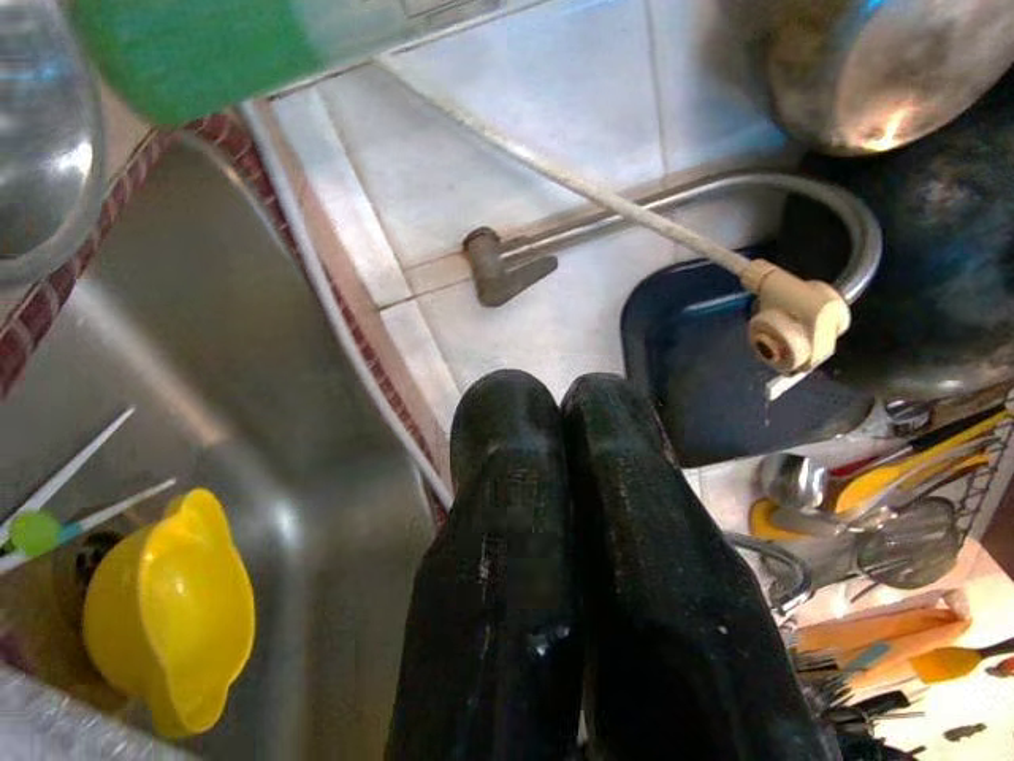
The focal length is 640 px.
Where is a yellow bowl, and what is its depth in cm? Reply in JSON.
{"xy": [170, 595], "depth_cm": 36.7}
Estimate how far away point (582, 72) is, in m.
0.456
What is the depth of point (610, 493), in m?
0.069
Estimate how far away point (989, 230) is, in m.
0.431
